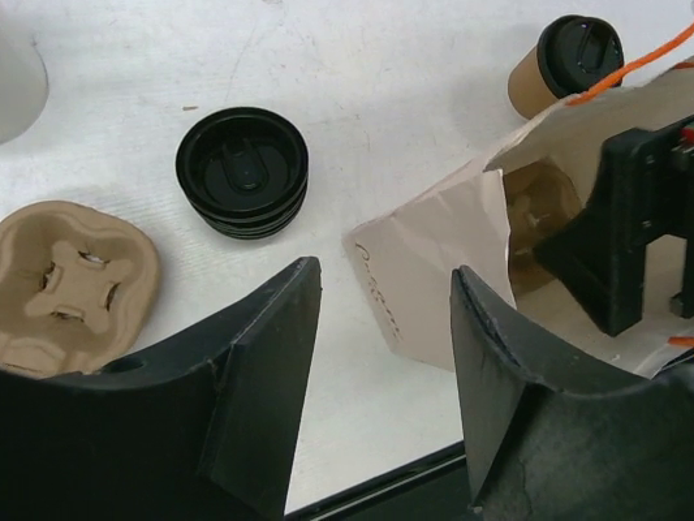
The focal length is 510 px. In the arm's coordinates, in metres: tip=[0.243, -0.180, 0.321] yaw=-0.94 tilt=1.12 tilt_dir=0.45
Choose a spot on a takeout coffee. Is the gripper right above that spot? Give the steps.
Takeout coffee: at (567, 63)
Spot straight below the gripper: (272, 300)
Gap right in the picture ≈ 0.226 m
Gap up in the picture ≈ 0.205 m
Picture right, in the arm's axes = (cos(yaw), sin(yaw)) = (cos(-0.94), sin(-0.94)) = (0.590, -0.808)
Picture up, in the arm's axes = (-sin(yaw), cos(yaw)) = (0.808, 0.590)
Move = gap right × picture right + gap up × picture up = 0.226 × (0.590, -0.808) + 0.205 × (0.808, 0.590) = (0.299, -0.062) m
Goal = tip + move = (0.243, -0.180) + (0.299, -0.062) = (0.542, -0.242) m
Distance to move = √(0.299² + (-0.062)²) = 0.305 m
Lined up (within 0.02 m)? 0.305 ≥ 0.02, so no
